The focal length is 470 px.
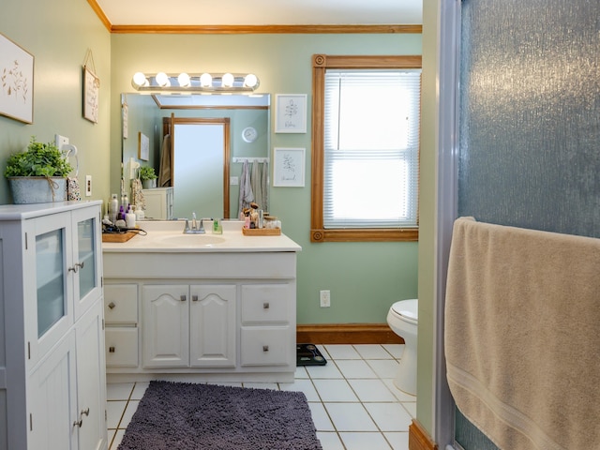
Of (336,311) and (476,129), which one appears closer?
(476,129)

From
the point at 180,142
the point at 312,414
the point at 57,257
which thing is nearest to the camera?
the point at 57,257

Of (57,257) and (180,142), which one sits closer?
(57,257)

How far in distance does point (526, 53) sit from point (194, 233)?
241cm

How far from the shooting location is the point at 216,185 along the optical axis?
10.7ft

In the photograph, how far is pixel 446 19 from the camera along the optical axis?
159 cm

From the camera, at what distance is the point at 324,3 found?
292 centimetres

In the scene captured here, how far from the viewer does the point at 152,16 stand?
120 inches

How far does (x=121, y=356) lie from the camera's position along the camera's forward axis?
2594 mm

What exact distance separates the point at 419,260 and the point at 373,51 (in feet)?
6.39

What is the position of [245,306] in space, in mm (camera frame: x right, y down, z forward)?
(-305, 450, 2631)

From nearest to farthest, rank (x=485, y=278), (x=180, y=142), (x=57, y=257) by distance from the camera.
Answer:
(x=485, y=278) < (x=57, y=257) < (x=180, y=142)

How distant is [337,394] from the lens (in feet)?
8.32

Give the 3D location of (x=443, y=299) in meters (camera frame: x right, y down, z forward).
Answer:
(0.50, 0.26, 1.64)

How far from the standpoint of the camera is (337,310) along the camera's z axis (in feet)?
11.2

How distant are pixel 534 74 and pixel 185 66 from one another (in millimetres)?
2605

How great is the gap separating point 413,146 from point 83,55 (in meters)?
2.19

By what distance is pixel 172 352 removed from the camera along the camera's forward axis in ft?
8.57

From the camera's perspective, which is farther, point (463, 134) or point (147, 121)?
point (147, 121)

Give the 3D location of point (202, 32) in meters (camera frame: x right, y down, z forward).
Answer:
(-0.66, -1.31, 3.22)

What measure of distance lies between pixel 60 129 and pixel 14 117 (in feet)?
1.66

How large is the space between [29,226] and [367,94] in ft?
8.57

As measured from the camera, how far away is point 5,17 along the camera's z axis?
1762 millimetres
